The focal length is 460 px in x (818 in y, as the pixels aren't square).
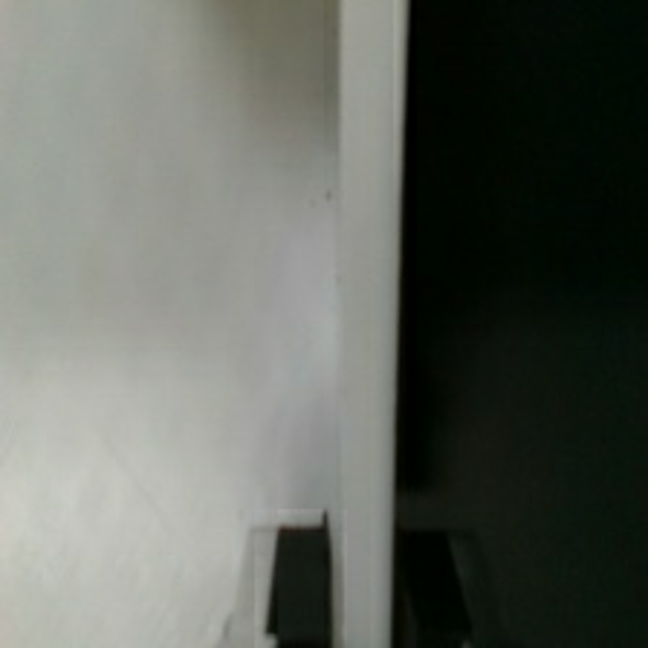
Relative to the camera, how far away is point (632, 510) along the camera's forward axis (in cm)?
9.7

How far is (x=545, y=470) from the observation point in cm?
9.5

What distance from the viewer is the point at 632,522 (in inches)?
3.84

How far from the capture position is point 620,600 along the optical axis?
102 mm

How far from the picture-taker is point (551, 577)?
10.0cm

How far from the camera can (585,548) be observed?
3.90 inches

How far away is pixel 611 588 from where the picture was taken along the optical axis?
0.10m
